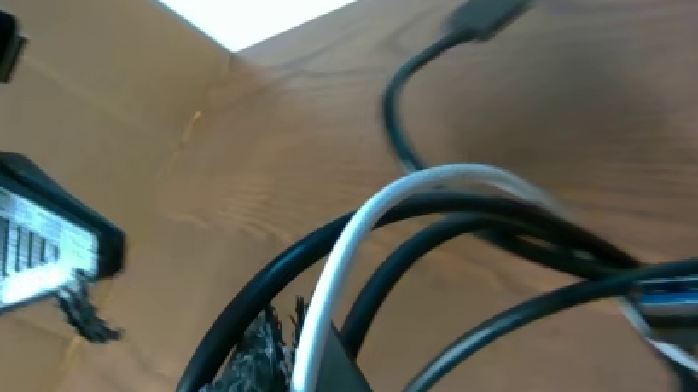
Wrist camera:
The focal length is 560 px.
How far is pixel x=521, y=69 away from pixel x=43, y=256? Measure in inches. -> Straight line: 15.1 inches.
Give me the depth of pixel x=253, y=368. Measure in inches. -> About 3.0 inches from the camera.
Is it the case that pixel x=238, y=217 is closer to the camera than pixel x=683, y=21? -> nope
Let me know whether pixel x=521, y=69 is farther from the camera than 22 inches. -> nope
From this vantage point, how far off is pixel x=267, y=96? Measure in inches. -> I'd estimate 32.2 inches.
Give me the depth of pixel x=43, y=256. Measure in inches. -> That's 6.7 inches.
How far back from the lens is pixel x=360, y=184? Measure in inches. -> Maybe 21.0 inches.
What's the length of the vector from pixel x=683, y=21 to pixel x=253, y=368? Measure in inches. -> roughly 15.2 inches
